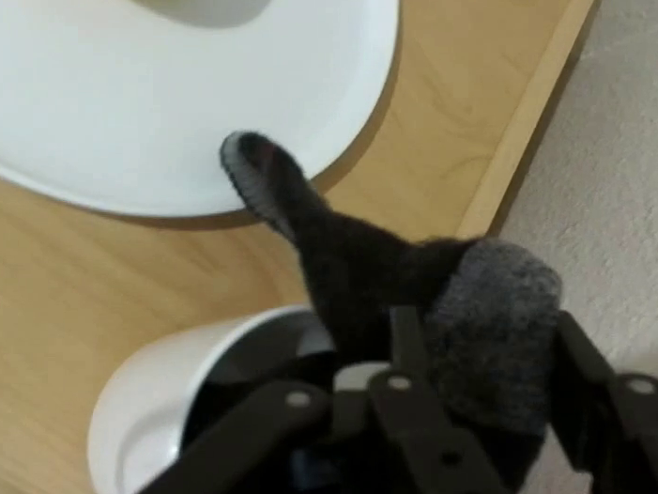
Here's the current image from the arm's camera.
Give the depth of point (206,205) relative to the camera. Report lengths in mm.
269 millimeters
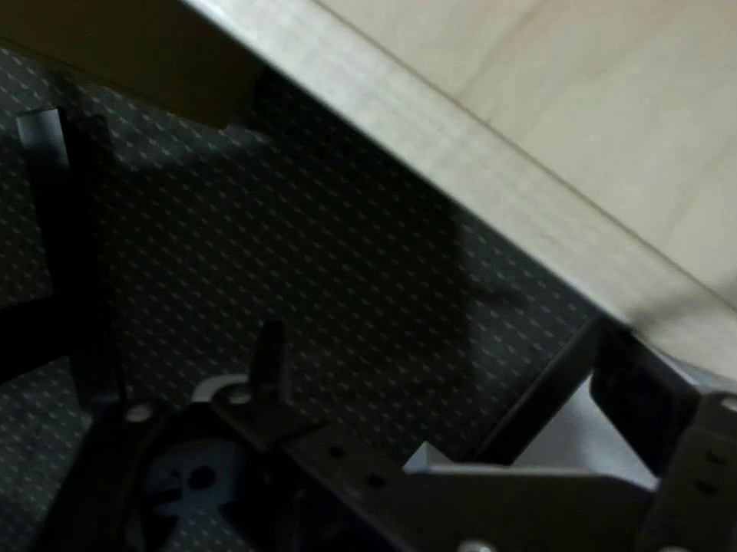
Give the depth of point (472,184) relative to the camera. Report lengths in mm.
147 millimeters
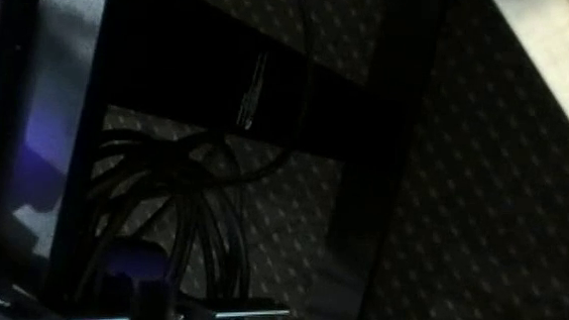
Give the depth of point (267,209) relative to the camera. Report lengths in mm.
1050 millimeters
